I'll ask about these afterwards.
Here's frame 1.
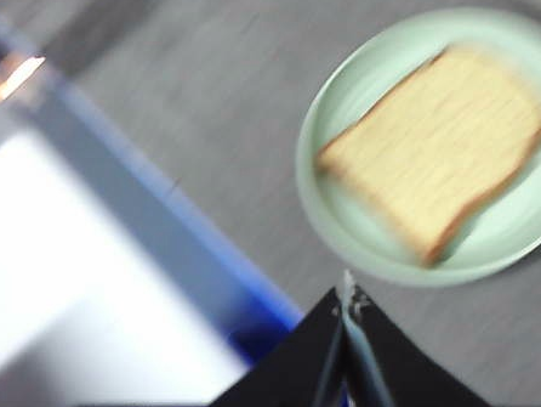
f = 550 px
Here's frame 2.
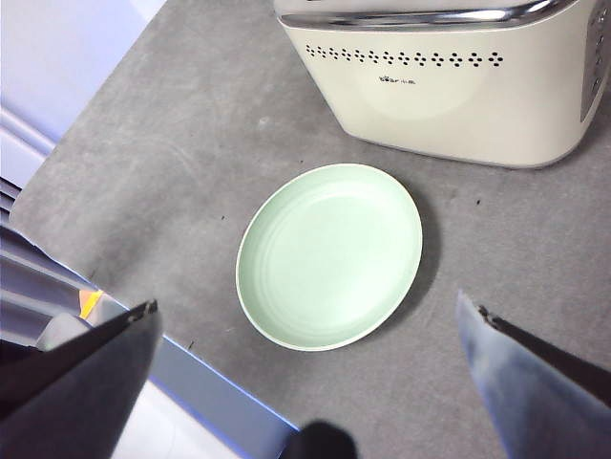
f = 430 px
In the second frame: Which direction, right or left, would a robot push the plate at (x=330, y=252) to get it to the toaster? right
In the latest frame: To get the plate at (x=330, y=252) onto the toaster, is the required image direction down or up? up
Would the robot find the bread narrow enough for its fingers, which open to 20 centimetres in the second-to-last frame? yes
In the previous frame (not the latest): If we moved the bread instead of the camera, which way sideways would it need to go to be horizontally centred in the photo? left
